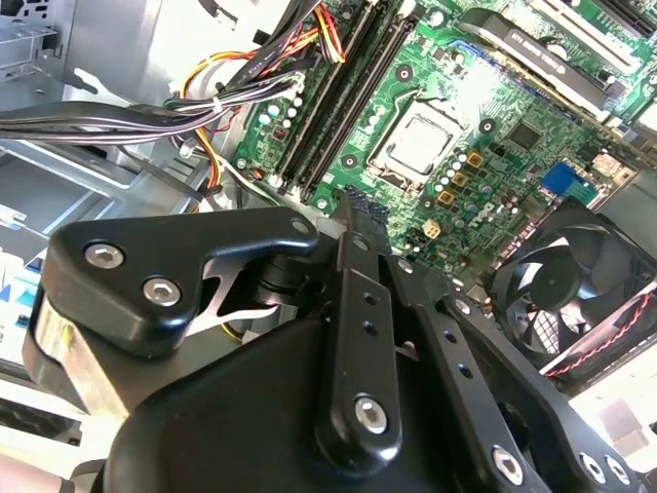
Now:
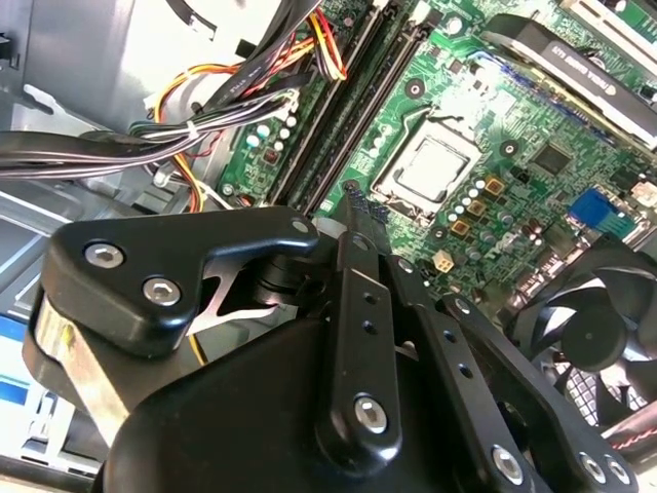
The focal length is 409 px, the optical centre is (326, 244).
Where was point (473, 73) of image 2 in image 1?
[454, 59]
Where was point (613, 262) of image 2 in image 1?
[574, 221]
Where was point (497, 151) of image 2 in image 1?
[476, 128]
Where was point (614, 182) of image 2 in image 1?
[579, 156]
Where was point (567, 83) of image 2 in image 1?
[525, 64]
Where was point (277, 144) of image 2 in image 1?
[285, 122]
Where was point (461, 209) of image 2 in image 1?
[446, 180]
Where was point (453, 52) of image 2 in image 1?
[436, 42]
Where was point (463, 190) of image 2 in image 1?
[448, 164]
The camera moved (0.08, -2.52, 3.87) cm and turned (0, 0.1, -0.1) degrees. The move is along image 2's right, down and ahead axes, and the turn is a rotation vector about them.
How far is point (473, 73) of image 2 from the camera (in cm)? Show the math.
Match in image 1: (454, 59)
Lens distortion: small
Corrected for the turn = (454, 59) rotated by (0, -0.1, 0.1) degrees = (454, 59)
Disparity in x = 454 - 473 = -19 px
Pixels from centre = 454 - 326 = 128 px
Depth = (focal length · move right - pixels from centre · move ahead) / disparity = (409 · 0.08 - 128 · 3.87) / (-19) = (32.72 - 495.36) / (-19) = -462.64 / (-19) = 24.3 cm
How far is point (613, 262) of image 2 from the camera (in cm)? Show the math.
Match in image 1: (574, 221)
Lens distortion: small
Corrected for the turn = (574, 221) rotated by (0, -0.1, 0.1) degrees = (573, 221)
Disparity in y = 221 - 262 = -41 px
Pixels from centre = 221 - 244 = -23 px
Depth = (focal length · move down - pixels from centre · move ahead) / disparity = (409 · (-2.52) - (-23) · 3.87) / (-41) = (-1030.68 - (-89.01)) / (-41) = -941.67 / (-41) = 23.0 cm
